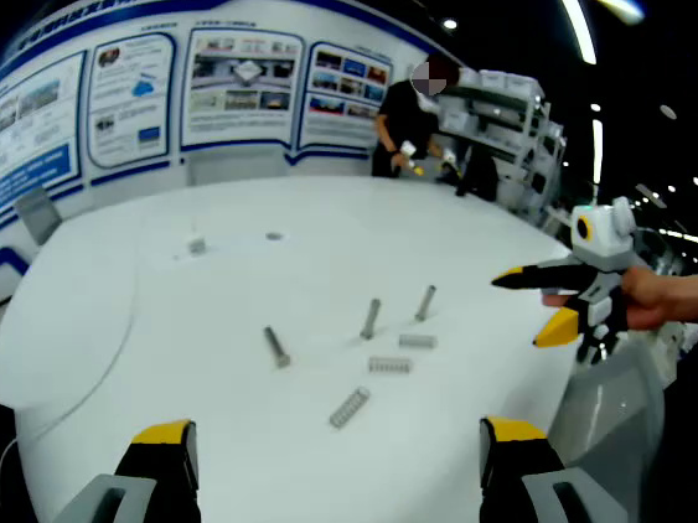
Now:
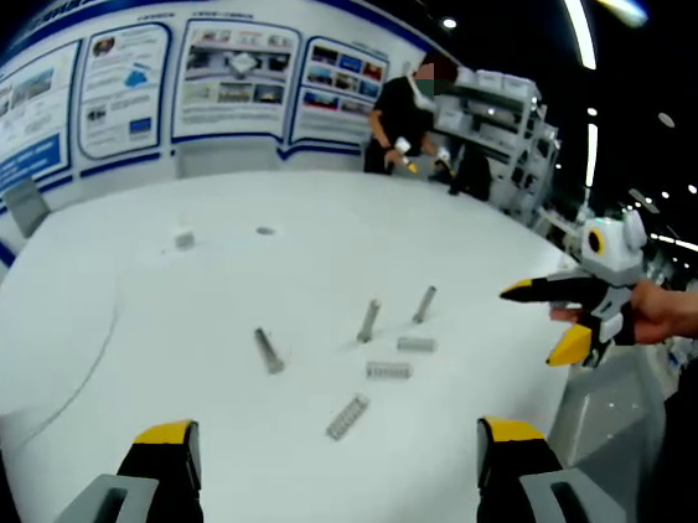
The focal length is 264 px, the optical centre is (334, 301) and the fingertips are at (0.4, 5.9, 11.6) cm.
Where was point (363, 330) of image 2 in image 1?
[366, 327]
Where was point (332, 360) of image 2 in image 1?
[336, 356]
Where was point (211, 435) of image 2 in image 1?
[213, 432]
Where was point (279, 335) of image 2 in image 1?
[285, 332]
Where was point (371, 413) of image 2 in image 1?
[372, 405]
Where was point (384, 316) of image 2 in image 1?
[386, 314]
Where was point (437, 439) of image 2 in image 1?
[436, 431]
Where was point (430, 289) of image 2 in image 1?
[430, 288]
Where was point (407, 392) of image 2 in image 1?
[408, 386]
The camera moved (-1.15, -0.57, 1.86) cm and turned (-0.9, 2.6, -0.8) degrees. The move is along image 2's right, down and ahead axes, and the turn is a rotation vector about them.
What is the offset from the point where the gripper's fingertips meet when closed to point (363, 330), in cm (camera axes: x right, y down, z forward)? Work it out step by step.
In image 1: (366, 327)
Lens distortion: small
Without the rotation = (366, 327) rotated by (0.9, -2.6, 0.8) degrees = (354, 323)
Disparity in x = 354 - 363 = -9 px, too small to triangulate
Depth by eye ≈ 31.4 cm
Right of the camera = (x - centre x) · depth / focal length = (363 - 334) · 31.4 / 264 = 3.4 cm
Down from the camera = (y - centre y) · depth / focal length = (330 - 301) · 31.4 / 264 = 3.4 cm
Offset = (right, down, depth) - fingertips = (3.4, 3.4, 31.4) - (0.4, 5.9, 11.6) = (3.0, -2.5, 19.8) cm
Between the fingers? no
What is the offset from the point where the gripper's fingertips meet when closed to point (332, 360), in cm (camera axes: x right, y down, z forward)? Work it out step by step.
In image 1: (336, 356)
Lens distortion: small
Without the rotation = (336, 356) rotated by (0.9, -2.6, 0.8) degrees = (323, 352)
Disparity in x = 323 - 332 = -9 px, too small to triangulate
Depth by eye ≈ 29.2 cm
Right of the camera = (x - centre x) · depth / focal length = (332 - 334) · 29.2 / 264 = -0.2 cm
Down from the camera = (y - centre y) · depth / focal length = (360 - 301) · 29.2 / 264 = 6.5 cm
Offset = (right, down, depth) - fingertips = (-0.2, 6.5, 29.2) - (0.4, 5.9, 11.6) = (-0.6, 0.6, 17.6) cm
Between the fingers? no
